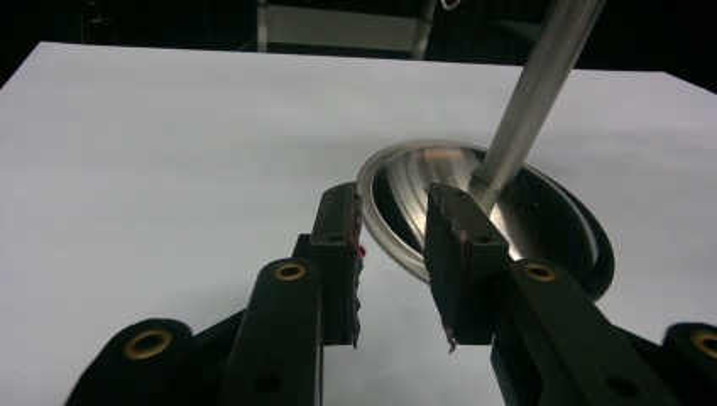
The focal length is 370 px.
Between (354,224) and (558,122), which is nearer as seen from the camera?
(354,224)

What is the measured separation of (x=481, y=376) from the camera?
13.1 centimetres

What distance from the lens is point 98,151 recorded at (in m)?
0.198

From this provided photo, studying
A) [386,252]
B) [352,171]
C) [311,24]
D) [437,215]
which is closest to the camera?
[437,215]

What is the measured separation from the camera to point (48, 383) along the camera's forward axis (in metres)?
0.108

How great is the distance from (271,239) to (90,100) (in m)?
0.173

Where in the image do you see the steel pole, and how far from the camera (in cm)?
(533, 93), 16.3 cm

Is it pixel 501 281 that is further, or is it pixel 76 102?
pixel 76 102

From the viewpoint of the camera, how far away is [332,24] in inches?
60.48

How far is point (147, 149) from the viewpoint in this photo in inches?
8.12

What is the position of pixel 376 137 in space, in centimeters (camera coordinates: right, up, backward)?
(1.4, 4.6, -26.0)

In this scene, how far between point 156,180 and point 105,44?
1.556 meters

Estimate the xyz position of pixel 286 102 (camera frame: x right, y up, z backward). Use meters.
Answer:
(-0.054, 0.077, -0.280)

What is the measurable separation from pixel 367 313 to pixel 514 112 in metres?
0.115

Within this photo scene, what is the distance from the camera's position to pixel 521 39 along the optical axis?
148.0cm

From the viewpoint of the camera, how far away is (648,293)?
0.587ft

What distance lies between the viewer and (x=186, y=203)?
17.7 cm

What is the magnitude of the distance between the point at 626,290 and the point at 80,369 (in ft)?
0.745
